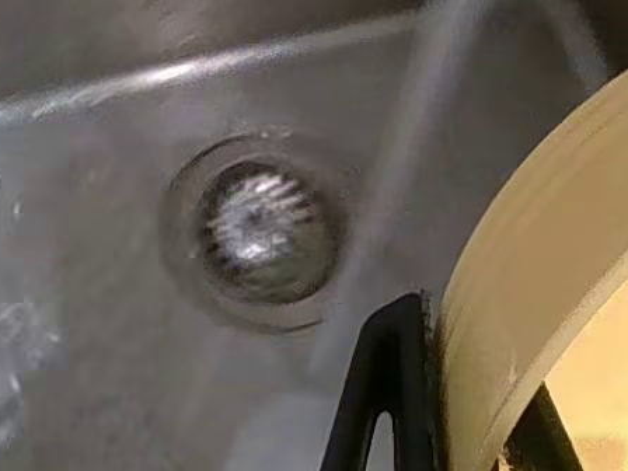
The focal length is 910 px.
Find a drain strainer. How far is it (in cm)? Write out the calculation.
Location: (254, 206)
Edge pixels: (243, 321), (264, 133)
Span in pixels = √((264 − 243)² + (321 − 133)²) = 189 px
Actual span ≈ 11.1 cm
Depth = focal length × actual span ÷ span in pixels = 910 × 11.1 ÷ 189 = 53.4 cm
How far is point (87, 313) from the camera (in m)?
0.482
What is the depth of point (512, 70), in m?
0.563
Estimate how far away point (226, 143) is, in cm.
51.6
